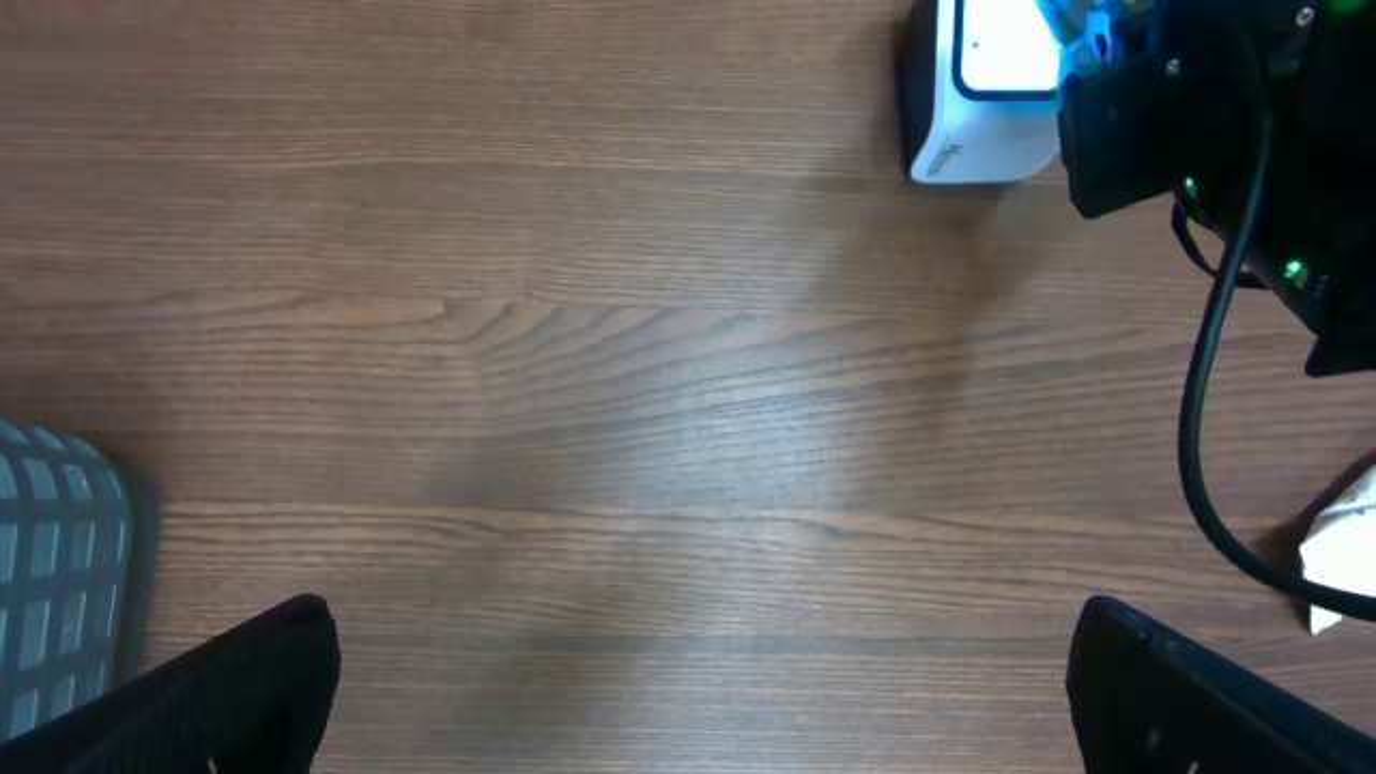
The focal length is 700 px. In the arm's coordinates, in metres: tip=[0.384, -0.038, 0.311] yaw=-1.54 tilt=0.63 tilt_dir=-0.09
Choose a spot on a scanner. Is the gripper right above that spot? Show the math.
Scanner: pixel (972, 97)
Going straight down, the gripper lands at: (640, 537)
Gap right in the picture ≈ 0.179 m
Gap up in the picture ≈ 0.246 m
Picture right, in the arm's axes = (cos(yaw), sin(yaw)) = (cos(-1.54), sin(-1.54)) = (0.031, -1.000)
Picture up, in the arm's axes = (-sin(yaw), cos(yaw)) = (1.000, 0.031)
Move = gap right * picture right + gap up * picture up = 0.179 * (0.031, -1.000) + 0.246 * (1.000, 0.031) = (0.252, -0.171) m
New position = tip + move = (0.384, -0.038) + (0.252, -0.171) = (0.636, -0.209) m
Distance to move = sqrt(0.252^2 + (-0.171)^2) = 0.305 m
Lined up (within 0.02 m)? 0.305 >= 0.02, so no
